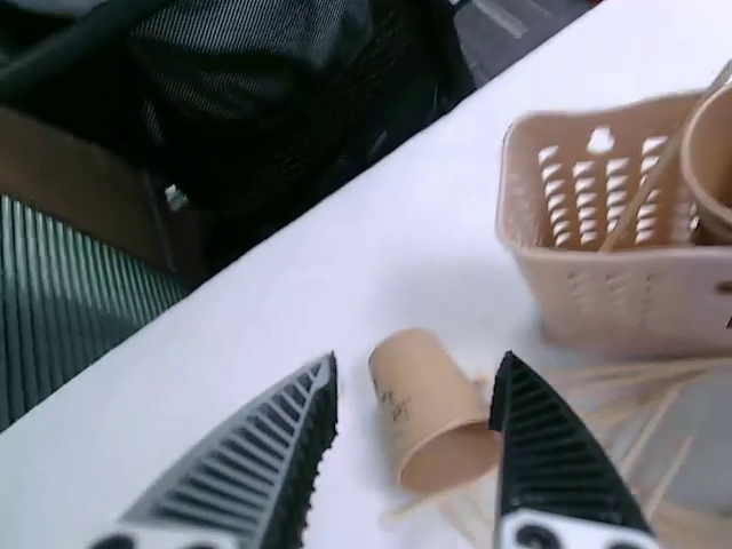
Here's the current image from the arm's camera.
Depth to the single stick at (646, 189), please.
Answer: Approximately 24.3 cm
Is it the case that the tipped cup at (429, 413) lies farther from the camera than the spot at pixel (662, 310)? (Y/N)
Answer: Y
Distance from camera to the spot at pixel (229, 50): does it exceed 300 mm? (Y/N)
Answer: Y
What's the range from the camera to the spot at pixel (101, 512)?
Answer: Approximately 44.9 cm
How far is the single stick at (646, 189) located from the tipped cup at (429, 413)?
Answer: Approximately 15.8 cm
